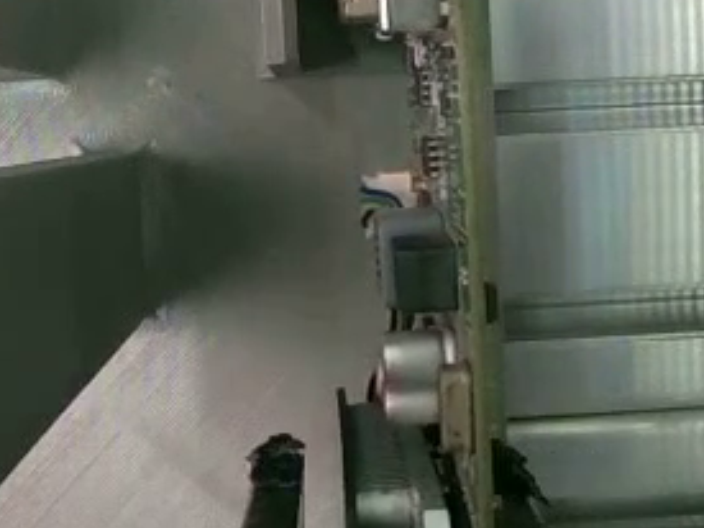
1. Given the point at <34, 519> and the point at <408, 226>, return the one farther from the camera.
the point at <34, 519>
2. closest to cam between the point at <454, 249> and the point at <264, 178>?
the point at <454, 249>
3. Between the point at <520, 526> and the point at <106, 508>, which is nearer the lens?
the point at <520, 526>
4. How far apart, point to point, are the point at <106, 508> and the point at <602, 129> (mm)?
117 mm
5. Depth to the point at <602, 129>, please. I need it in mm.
189 mm
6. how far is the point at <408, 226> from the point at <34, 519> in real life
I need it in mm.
109 mm
